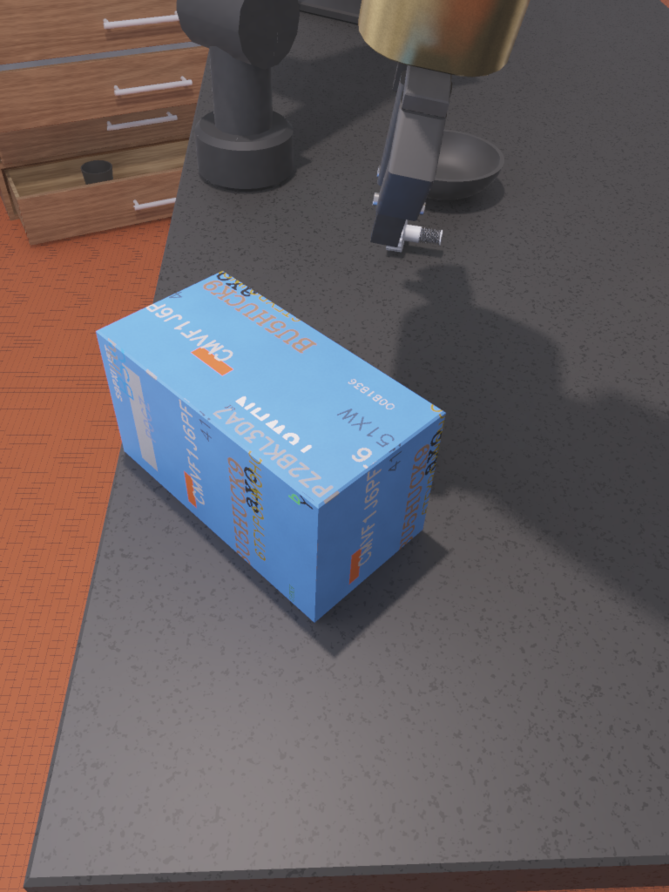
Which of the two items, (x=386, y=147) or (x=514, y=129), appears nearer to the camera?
(x=386, y=147)

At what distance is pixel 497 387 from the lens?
38.3 centimetres

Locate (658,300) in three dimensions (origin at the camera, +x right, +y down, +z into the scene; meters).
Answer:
(0.194, -0.087, 0.444)

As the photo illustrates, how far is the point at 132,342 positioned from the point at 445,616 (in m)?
0.161

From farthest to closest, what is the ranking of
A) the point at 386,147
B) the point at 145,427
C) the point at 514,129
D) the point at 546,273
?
the point at 514,129 → the point at 546,273 → the point at 145,427 → the point at 386,147

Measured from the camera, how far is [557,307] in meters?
0.435

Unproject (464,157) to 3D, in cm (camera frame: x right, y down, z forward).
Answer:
(9.6, -21.2, 54.6)

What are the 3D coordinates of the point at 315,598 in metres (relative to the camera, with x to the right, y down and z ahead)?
(-0.007, 0.056, 0.271)

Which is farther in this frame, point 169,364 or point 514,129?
point 514,129

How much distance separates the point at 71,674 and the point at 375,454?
0.134 m

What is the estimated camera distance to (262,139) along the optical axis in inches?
19.65

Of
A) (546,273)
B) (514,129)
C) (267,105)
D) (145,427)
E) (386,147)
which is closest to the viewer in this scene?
(386,147)

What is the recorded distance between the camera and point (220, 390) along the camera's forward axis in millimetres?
270

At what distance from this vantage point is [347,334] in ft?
1.344

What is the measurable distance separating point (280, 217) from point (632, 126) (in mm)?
335

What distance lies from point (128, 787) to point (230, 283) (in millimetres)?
197

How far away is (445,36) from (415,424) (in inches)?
4.91

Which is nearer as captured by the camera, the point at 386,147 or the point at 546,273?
the point at 386,147

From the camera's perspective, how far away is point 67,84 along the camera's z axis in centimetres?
152.3

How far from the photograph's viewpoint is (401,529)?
0.973 feet

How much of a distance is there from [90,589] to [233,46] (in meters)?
0.341

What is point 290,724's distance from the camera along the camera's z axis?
25.5cm

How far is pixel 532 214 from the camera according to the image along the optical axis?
51.2 cm
